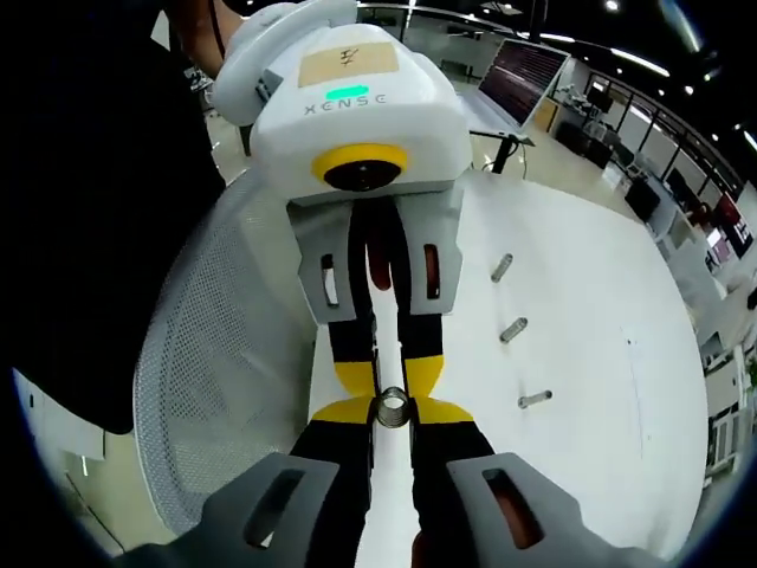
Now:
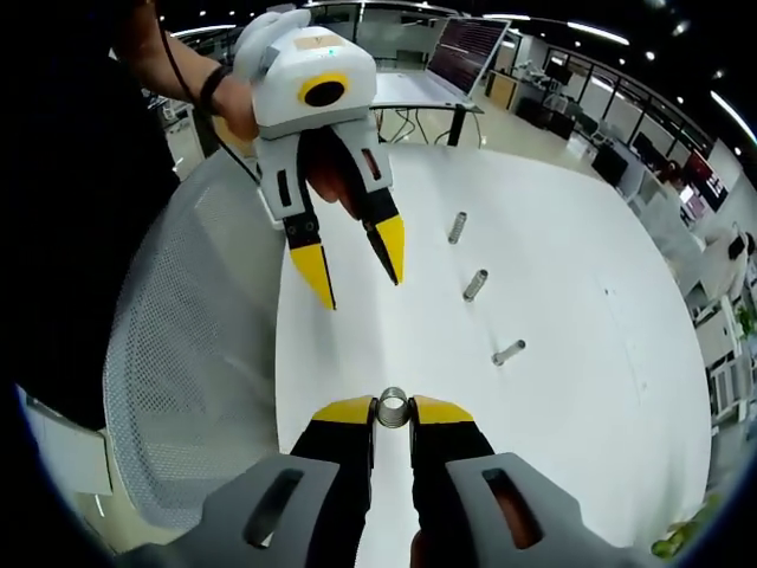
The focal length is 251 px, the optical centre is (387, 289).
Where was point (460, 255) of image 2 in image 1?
[501, 294]
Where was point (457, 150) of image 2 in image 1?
[502, 180]
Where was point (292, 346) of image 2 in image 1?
[329, 369]
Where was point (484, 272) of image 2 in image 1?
[524, 320]
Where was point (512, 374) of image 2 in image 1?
[536, 419]
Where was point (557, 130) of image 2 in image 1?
[594, 158]
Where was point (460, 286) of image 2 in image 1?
[498, 328]
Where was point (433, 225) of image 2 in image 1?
[478, 260]
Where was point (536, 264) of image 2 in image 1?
[569, 310]
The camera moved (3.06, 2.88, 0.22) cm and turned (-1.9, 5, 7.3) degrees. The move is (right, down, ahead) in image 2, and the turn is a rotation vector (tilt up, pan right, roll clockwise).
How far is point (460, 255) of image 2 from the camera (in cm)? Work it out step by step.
Same point in image 1: (501, 294)
Lens distortion: too large to triangulate
Depth by eye ~ 37.0 cm
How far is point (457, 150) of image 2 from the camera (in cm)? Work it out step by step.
Same point in image 1: (502, 180)
Lens distortion: too large to triangulate
Depth by eye ~ 57.2 cm
